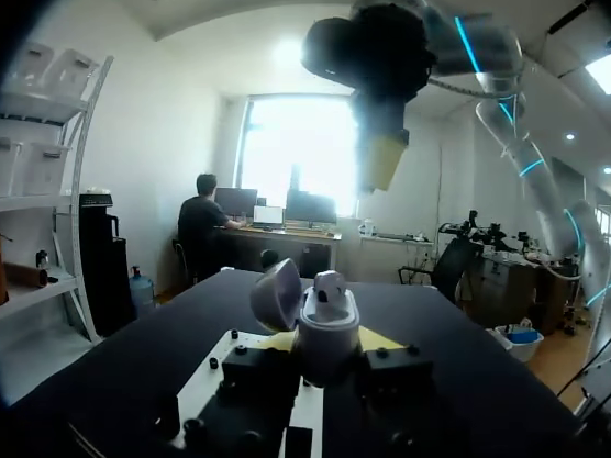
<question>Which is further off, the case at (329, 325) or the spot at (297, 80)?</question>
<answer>The spot at (297, 80).</answer>
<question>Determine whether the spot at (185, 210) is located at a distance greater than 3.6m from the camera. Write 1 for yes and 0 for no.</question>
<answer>0</answer>
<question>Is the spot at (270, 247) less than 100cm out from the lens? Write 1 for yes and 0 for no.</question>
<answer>0</answer>
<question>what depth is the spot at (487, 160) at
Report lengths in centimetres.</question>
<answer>Around 216.3cm.</answer>
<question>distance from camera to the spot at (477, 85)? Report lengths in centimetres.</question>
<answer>Around 164.0cm.</answer>
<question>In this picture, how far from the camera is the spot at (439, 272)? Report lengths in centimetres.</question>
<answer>Around 134.8cm.</answer>
